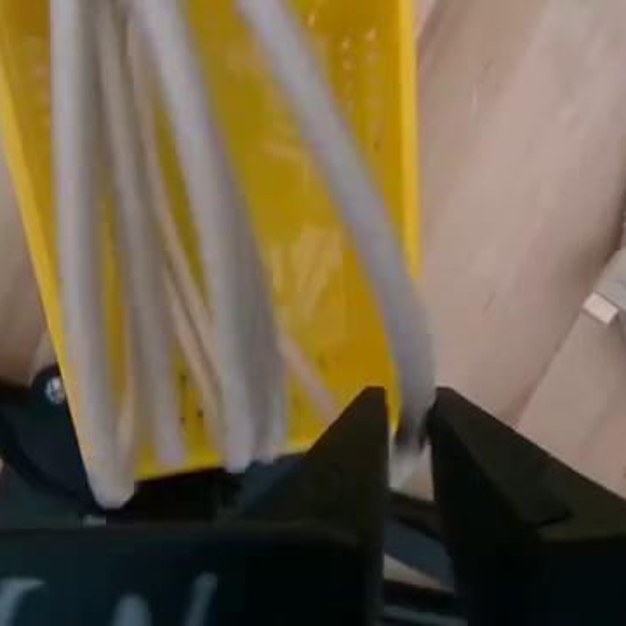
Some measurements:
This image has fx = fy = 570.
The yellow basket located at (359, 28) - right of the hand or not? (yes/no)
no
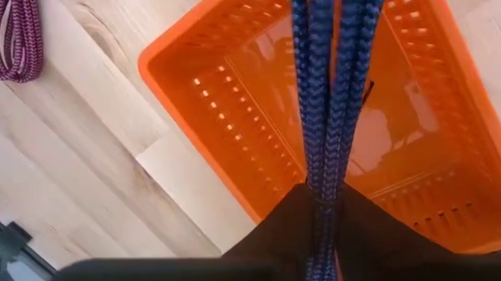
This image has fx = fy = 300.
The orange basket located at (435, 169) - right of the hand or not? (yes/no)
yes
